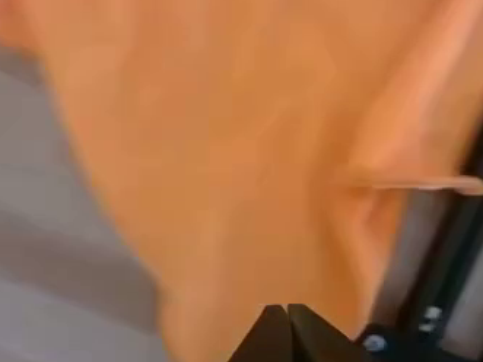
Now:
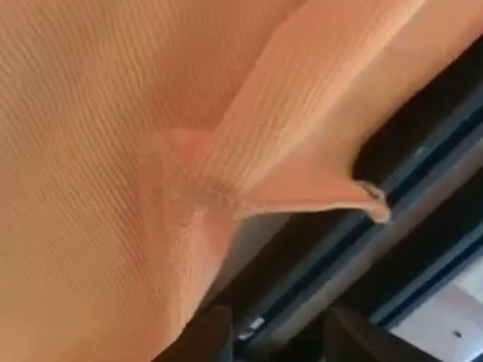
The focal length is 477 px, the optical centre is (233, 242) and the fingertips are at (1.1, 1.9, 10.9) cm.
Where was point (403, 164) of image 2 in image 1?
out of view
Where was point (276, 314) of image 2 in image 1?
[444, 303]
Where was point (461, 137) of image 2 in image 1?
out of view
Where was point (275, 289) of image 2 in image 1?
[435, 279]
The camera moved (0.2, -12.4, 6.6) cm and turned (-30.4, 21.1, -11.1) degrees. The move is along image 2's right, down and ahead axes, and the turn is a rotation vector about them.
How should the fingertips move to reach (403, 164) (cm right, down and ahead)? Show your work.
Same point in image 1: out of view, so can't triangulate
Depth by eye ~ 15.7 cm
Right of the camera = (x - centre x) * depth / focal length = (403 - 233) * 15.7 / 477 = 5.6 cm
Down from the camera = (y - centre y) * depth / focal length = (164 - 242) * 15.7 / 477 = -2.6 cm
From the fingertips = (right, down, depth) - fingertips = (5.6, -2.6, 15.7) - (1.1, 1.9, 10.9) = (4.5, -4.5, 4.8) cm
If I closed now, would that point be between the fingertips? no
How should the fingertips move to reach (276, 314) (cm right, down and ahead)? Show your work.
Same point in image 1: (444, 303)
Lens distortion: small
With the camera's turn undone = (444, 303) rotated by (30.4, -21.1, 11.1) degrees = (270, 66)
Shift in y = 66 - 314 = -248 px
Pixels from centre = 66 - 242 = -176 px
Depth = (focal length * move down - pixels from centre * move ahead) / shift = (477 * (-12.4) - (-176) * 6.6) / (-248) = (-5914.8 - (-1161.6)) / (-248) = -4753.2 / (-248) = 19.2 cm
Right of the camera = (x - centre x) * depth / focal length = (276 - 233) * 19.2 / 477 = 1.7 cm
Down from the camera = (y - centre y) * depth / focal length = (314 - 242) * 19.2 / 477 = 2.9 cm
From the fingertips = (right, down, depth) - fingertips = (1.7, 2.9, 19.2) - (1.1, 1.9, 10.9) = (0.6, 1.0, 8.3) cm
If I closed now, would that point be between the fingertips? no
